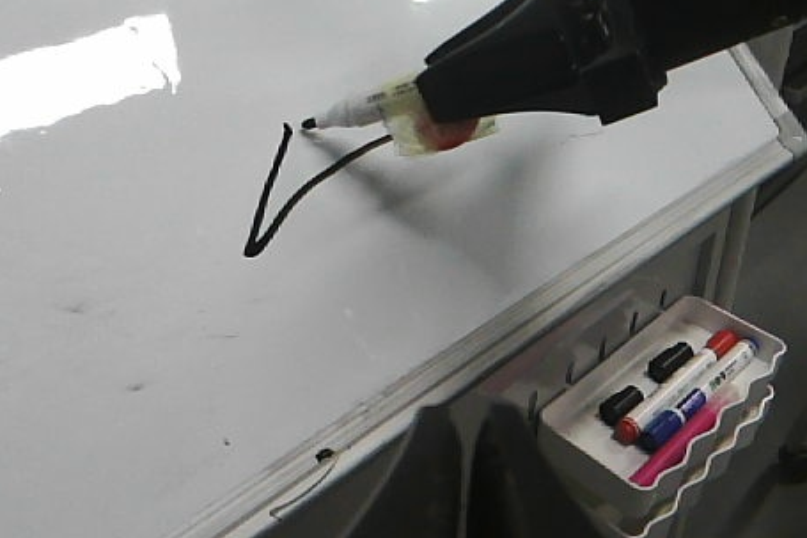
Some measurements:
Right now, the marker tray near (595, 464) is 44 cm from the gripper tips.
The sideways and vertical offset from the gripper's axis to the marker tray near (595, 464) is 8 cm to the right and 26 cm down.
